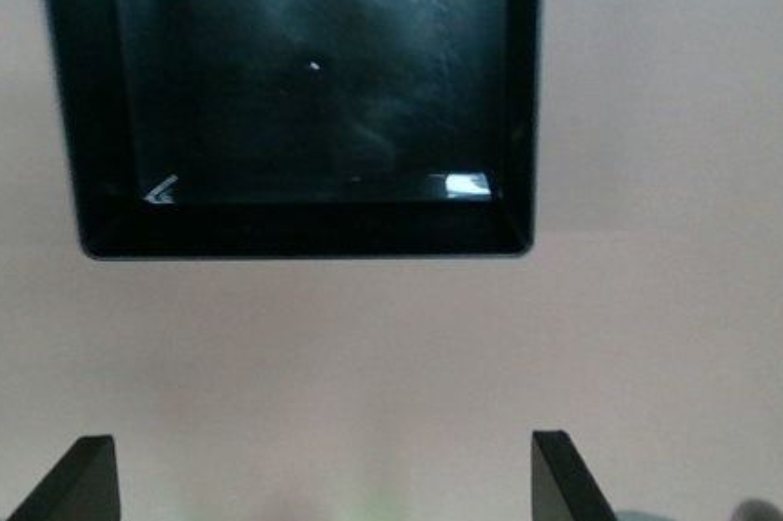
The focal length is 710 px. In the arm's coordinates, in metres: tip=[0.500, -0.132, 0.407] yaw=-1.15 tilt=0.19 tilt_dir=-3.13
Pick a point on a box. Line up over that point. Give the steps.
Box: at (286, 236)
Where the gripper would land: (391, 115)
Gap right in the image ≈ -0.079 m
Gap up in the image ≈ -0.084 m
Image right, in the arm's axes = (cos(yaw), sin(yaw)) = (cos(-1.15), sin(-1.15)) = (0.408, -0.913)
Image up, in the arm's axes = (-sin(yaw), cos(yaw)) = (0.913, 0.408)
Move = gap right × image right + gap up × image up = -0.079 × (0.408, -0.913) + (-0.084) × (0.913, 0.408) = (-0.109, 0.038) m
Goal = tip + move = (0.500, -0.132) + (-0.109, 0.038) = (0.391, -0.094) m
Distance to move = √((-0.109)² + 0.038²) = 0.115 m
Lined up already (within 0.02 m)? 0.115 ≥ 0.02, so no
